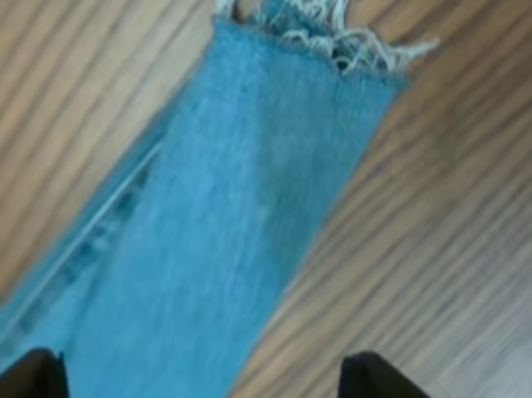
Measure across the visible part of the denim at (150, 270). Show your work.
Real size ≈ 8.3 cm
Edges: (79, 216), (251, 346)
Size in the image = √((251 − 79)² + (346 − 216)²) = 216 px
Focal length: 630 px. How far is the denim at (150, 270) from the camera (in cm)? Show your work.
Depth = focal length × real size ÷ size in the image = 630 × 8.3 ÷ 216 = 24.2 cm
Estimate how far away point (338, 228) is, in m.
0.228
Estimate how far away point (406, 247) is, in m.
0.225
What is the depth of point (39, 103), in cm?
24.1
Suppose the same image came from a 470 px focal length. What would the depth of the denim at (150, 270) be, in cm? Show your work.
Depth = focal length × real size ÷ size in the image = 470 × 8.3 ÷ 216 = 18.1 cm
